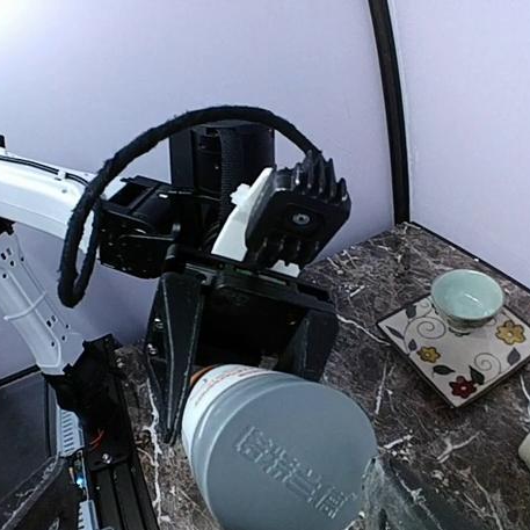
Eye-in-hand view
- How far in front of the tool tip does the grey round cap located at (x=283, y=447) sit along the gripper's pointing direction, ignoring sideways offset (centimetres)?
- 0.6 centimetres more.
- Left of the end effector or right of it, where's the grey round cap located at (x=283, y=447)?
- Should be right.
